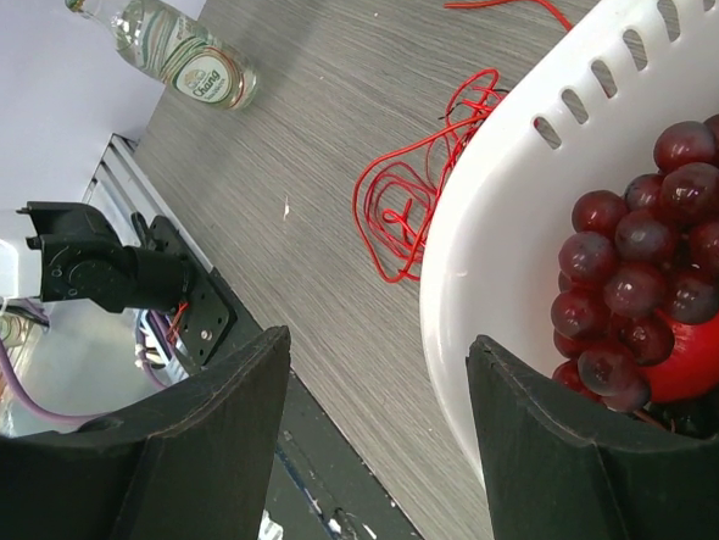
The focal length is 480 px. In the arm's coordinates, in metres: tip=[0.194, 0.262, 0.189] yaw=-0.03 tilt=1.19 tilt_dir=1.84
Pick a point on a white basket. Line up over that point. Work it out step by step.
White basket: at (501, 222)
Where the gripper would land: (421, 347)
Error right in the image ~ 0.029 m
Error up in the image ~ 0.045 m
Image right, in the arm's axes = (cos(yaw), sin(yaw)) = (cos(-0.03), sin(-0.03)) = (1.000, -0.030)
Image up, in the arm's axes = (-sin(yaw), cos(yaw)) = (0.030, 1.000)
Move = error right * image right + error up * image up = 0.029 * (1.000, -0.030) + 0.045 * (0.030, 1.000) = (0.030, 0.044) m
Target = tip + move = (0.194, 0.262) + (0.030, 0.044) = (0.224, 0.306) m
Distance to move = sqrt(0.030**2 + 0.044**2) = 0.053 m
Lined up before the move (within 0.02 m)? 0.053 >= 0.02, so no
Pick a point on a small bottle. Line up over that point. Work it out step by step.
Small bottle: at (160, 40)
Where the gripper would land: (421, 347)
Error right in the image ~ -0.283 m
Error up in the image ~ 0.282 m
Image right, in the arm's axes = (cos(yaw), sin(yaw)) = (cos(-0.03), sin(-0.03)) = (1.000, -0.030)
Image up, in the arm's axes = (-sin(yaw), cos(yaw)) = (0.030, 1.000)
Move = error right * image right + error up * image up = -0.283 * (1.000, -0.030) + 0.282 * (0.030, 1.000) = (-0.275, 0.290) m
Target = tip + move = (0.194, 0.262) + (-0.275, 0.290) = (-0.081, 0.552) m
Distance to move = sqrt((-0.275)**2 + 0.290**2) = 0.400 m
Lined up before the move (within 0.02 m)? 0.400 >= 0.02, so no
